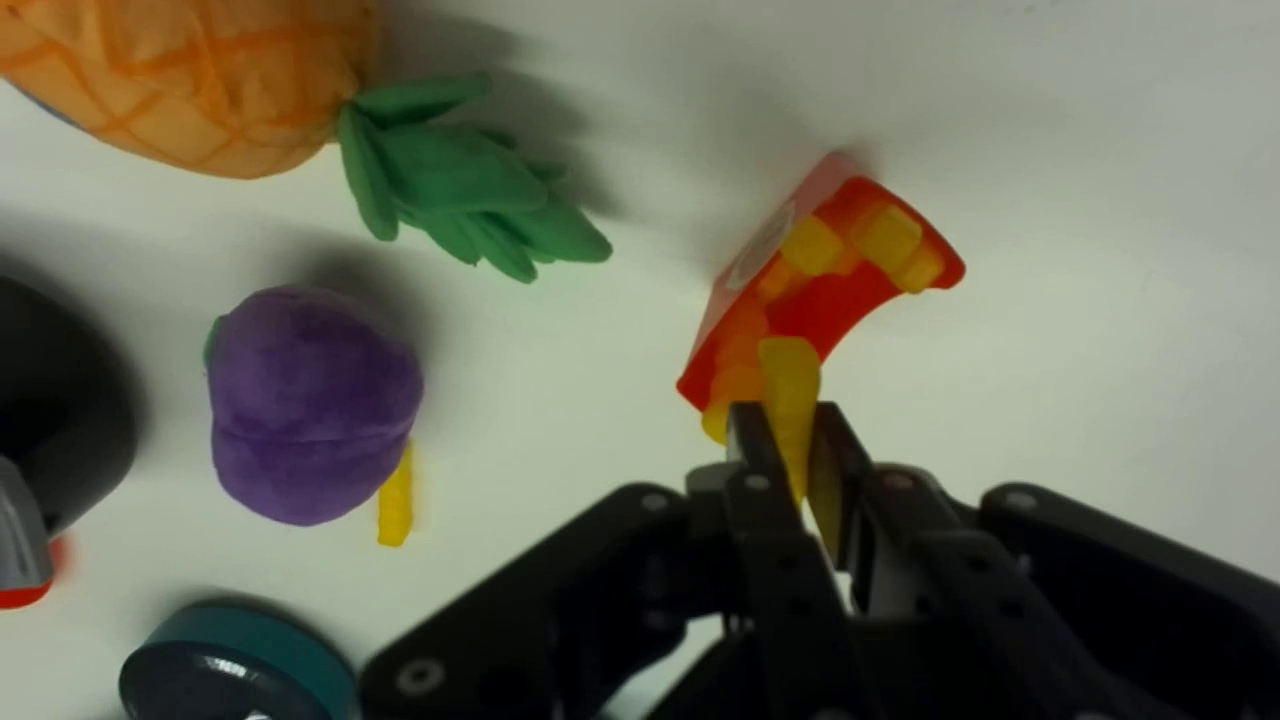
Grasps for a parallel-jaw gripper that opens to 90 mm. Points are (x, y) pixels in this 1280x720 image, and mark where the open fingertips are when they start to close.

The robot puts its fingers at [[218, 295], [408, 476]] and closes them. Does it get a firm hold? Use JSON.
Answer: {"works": true}

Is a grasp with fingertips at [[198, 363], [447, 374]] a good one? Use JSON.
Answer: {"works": true}

